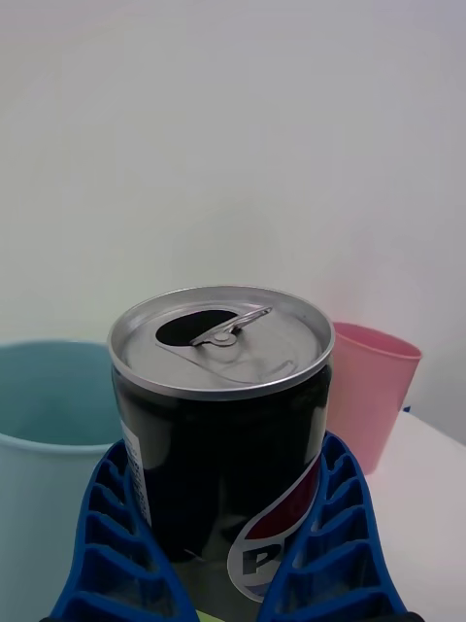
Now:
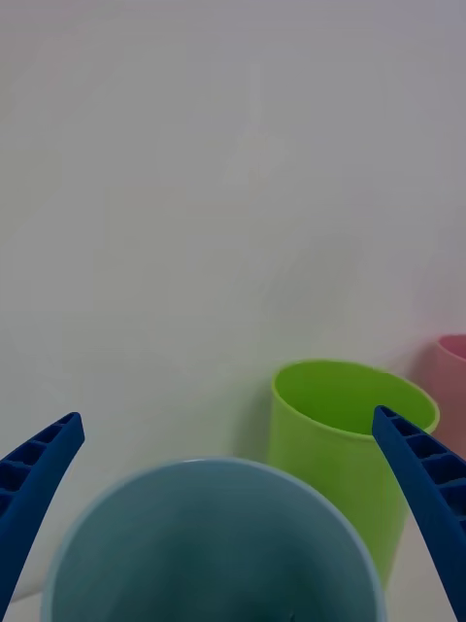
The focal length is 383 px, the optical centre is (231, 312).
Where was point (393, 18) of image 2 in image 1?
[309, 56]
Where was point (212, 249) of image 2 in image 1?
[139, 205]
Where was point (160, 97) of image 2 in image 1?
[110, 75]
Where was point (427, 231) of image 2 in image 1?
[329, 231]
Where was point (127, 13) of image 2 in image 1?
[90, 5]
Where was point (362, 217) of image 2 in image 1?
[272, 206]
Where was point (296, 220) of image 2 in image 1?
[214, 196]
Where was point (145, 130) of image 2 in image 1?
[94, 98]
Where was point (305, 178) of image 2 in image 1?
[225, 164]
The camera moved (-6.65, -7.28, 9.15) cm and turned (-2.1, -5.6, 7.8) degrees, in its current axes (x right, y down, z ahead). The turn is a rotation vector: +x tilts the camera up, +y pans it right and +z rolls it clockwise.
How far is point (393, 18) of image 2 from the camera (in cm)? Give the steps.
Match in image 1: (309, 56)
Lens distortion: small
Corrected for the turn = (309, 56) rotated by (2.1, 5.6, -7.8) degrees = (313, 18)
Disparity in x = 313 - 393 = -80 px
Pixels from centre = 313 - 231 = 82 px
Depth = (focal length * move right - pixels from centre * move ahead) / disparity = (383 * (-6.65) - 82 * 9.15) / (-80) = (-2546.95 - 750.3) / (-80) = -3297.25 / (-80) = 41.2 cm
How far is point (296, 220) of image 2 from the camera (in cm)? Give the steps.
Match in image 1: (214, 196)
Lens distortion: small
Corrected for the turn = (214, 196) rotated by (2.1, 5.6, -7.8) degrees = (235, 182)
Disparity in x = 235 - 296 = -61 px
Pixels from centre = 235 - 231 = 4 px
Depth = (focal length * move right - pixels from centre * move ahead) / disparity = (383 * (-6.65) - 4 * 9.15) / (-61) = (-2546.95 - 36.6) / (-61) = -2583.55 / (-61) = 42.4 cm
